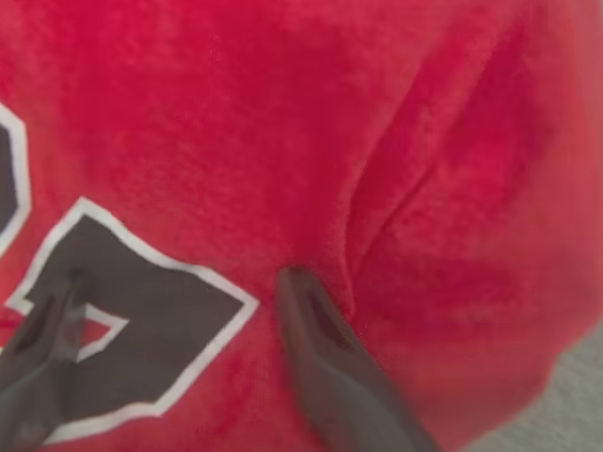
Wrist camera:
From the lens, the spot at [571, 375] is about 0.13 m away.
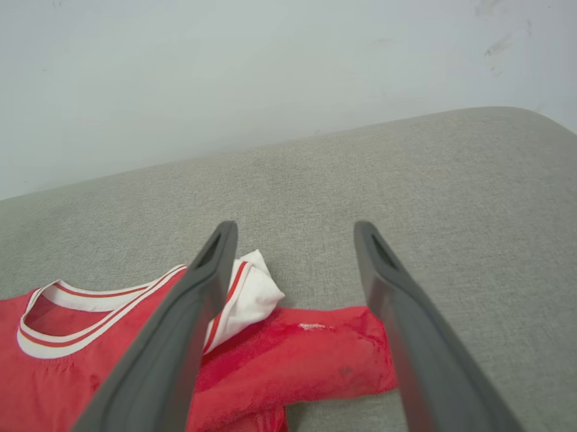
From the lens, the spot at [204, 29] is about 0.51 m away.
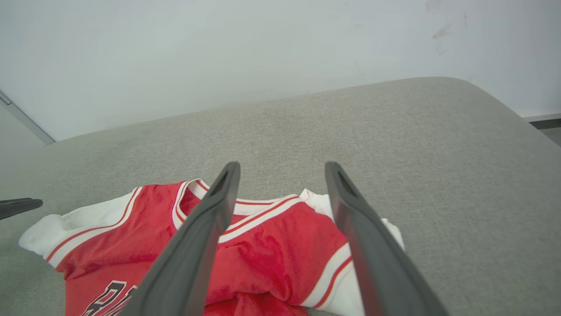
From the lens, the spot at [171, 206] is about 0.27 m away.
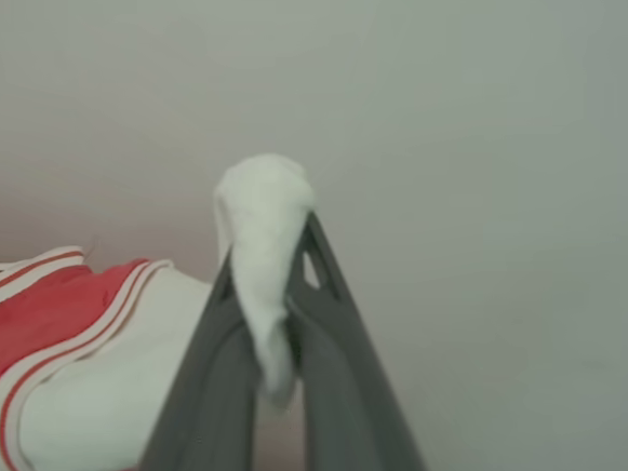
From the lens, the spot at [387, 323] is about 0.35 m away.
